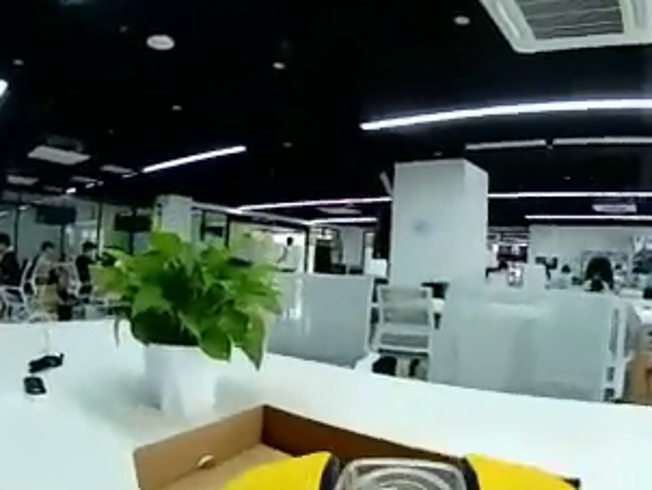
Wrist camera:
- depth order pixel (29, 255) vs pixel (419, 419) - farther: Pixel (29, 255)
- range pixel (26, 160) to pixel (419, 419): 5.9 metres
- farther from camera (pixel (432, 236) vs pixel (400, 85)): Pixel (432, 236)
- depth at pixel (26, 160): 4.8 metres
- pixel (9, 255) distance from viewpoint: 4.6 metres
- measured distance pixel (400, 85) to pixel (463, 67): 0.6 metres
